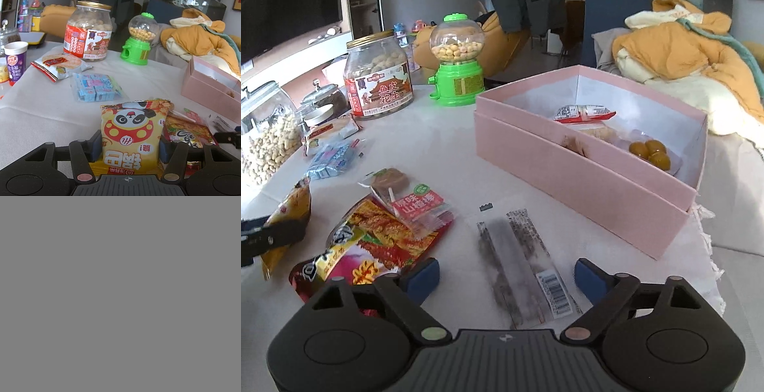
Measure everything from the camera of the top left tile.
need distance the yellow panda snack bag at [131, 132] to the red label at [88, 34]
[centimeters] A rough figure will do.
Answer:
26 cm
Tell which is farther away: the green candy dispenser at [139, 40] or the orange quilt at [206, 36].
Answer:
the orange quilt
Depth reading at the purple cup at [15, 61], in centimeters? A rough figure will do.
Answer:
33 cm
For this image, determine the depth of the point at [39, 89]. [centimeters] A rough figure will do.
Answer:
20 cm
Taking 18 cm as the threshold, is the red label at [88, 34] beyond it from the camera? Yes or no?
Answer:
yes
In this picture, how far from the camera is the point at [165, 30], in centimeters? A rough figure will do.
Answer:
116 cm
Estimate the distance from the camera to the blue candy bag at [96, 87]. [centimeters] A rough figure will do.
Answer:
22 cm
how far is the point at [29, 21] from the rice cracker packet at [59, 65] in real life
[centimeters] A rough figure will do.
Answer:
291 cm
